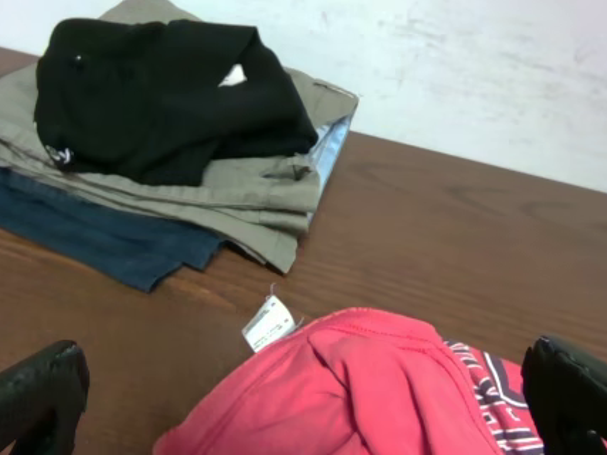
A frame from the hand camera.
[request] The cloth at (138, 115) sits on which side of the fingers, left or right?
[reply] Left
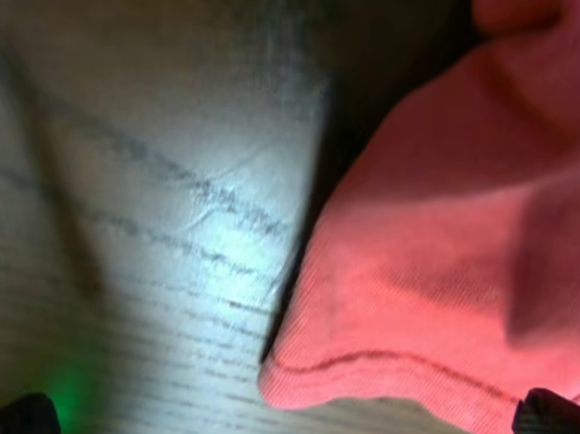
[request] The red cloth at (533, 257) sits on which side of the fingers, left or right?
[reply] Right
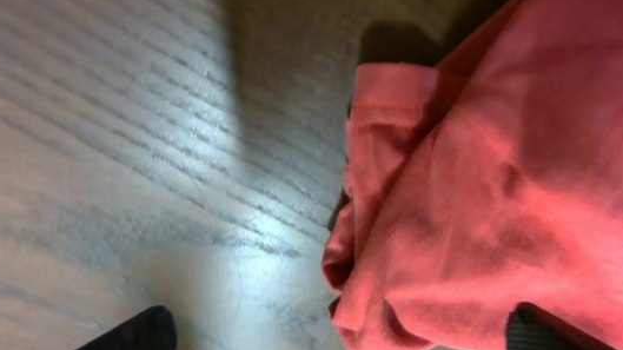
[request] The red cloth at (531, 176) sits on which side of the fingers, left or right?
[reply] Right
